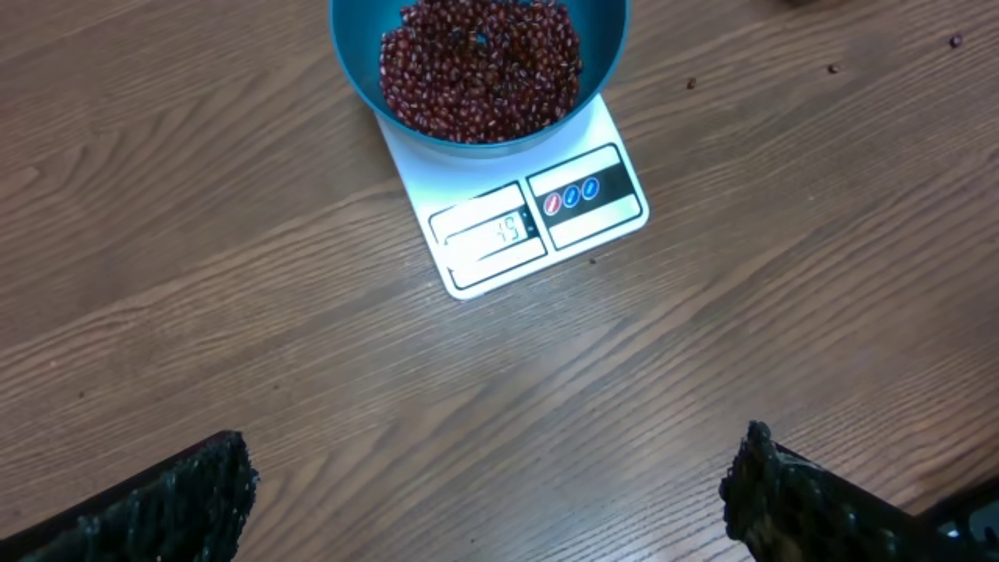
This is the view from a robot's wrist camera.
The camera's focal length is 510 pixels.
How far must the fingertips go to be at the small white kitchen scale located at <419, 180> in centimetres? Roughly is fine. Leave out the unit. 28
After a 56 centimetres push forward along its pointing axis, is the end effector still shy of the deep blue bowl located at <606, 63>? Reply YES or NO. NO
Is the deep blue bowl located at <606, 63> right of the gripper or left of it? right
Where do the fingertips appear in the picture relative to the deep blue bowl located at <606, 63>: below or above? below
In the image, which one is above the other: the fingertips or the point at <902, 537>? the fingertips
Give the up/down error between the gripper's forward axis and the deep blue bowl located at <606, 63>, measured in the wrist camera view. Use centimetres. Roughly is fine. up by 6
